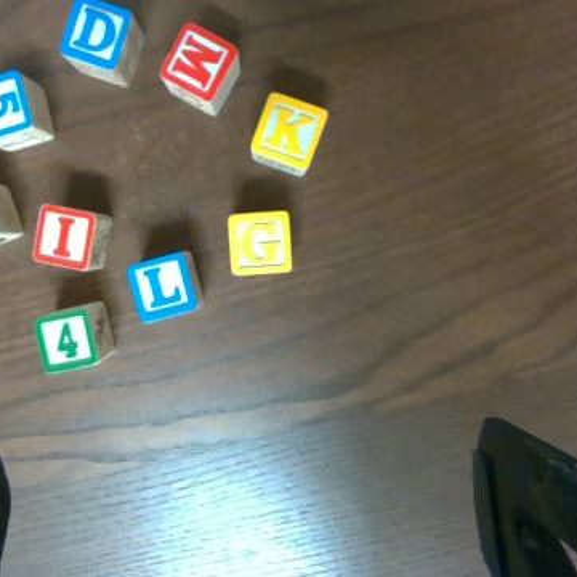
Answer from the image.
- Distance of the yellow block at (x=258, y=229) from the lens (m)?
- 0.258 m
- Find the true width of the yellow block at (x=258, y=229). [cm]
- 3.0 cm
